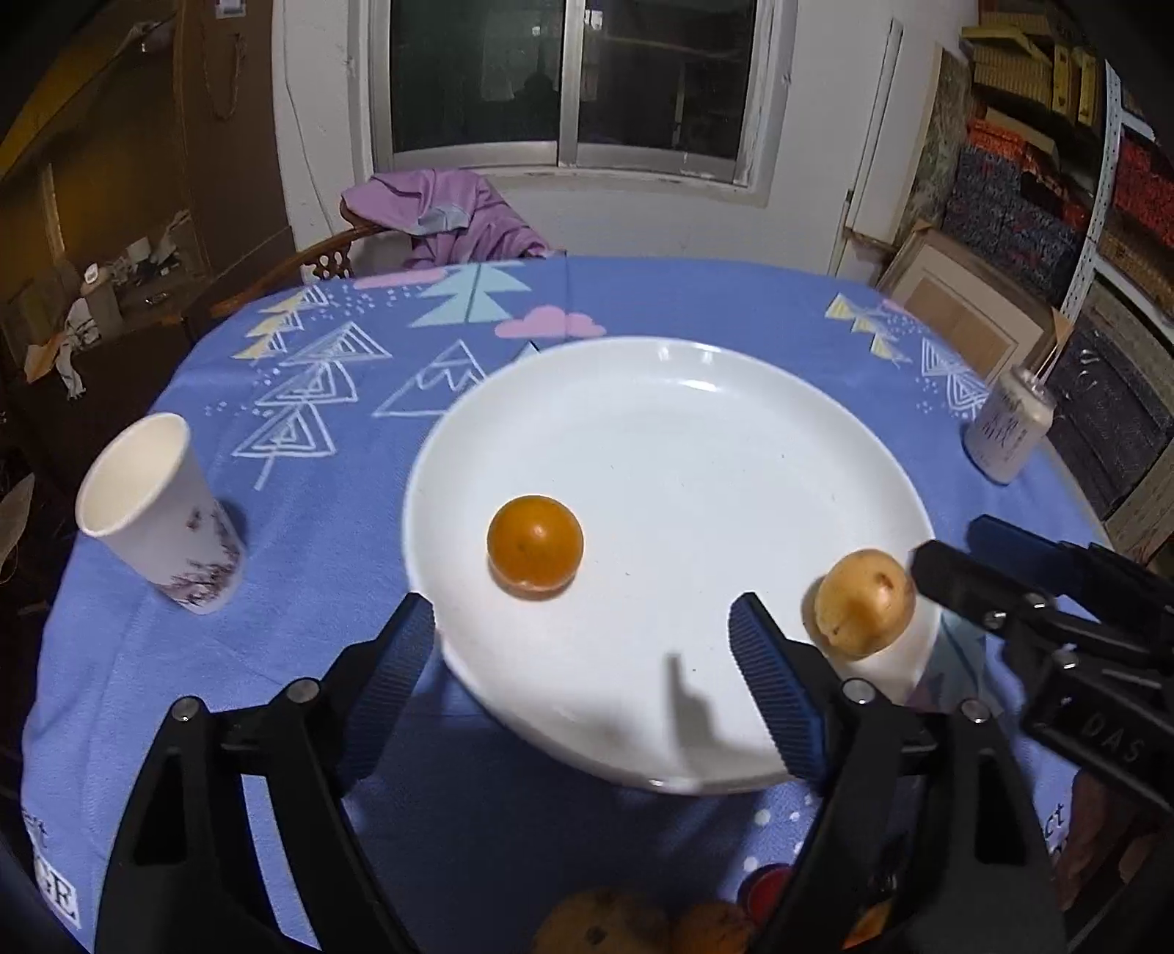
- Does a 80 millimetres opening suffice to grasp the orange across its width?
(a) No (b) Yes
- (b) Yes
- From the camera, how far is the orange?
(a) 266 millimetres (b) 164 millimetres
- (b) 164 millimetres
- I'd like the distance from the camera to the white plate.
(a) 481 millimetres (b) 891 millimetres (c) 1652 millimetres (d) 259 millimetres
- (d) 259 millimetres
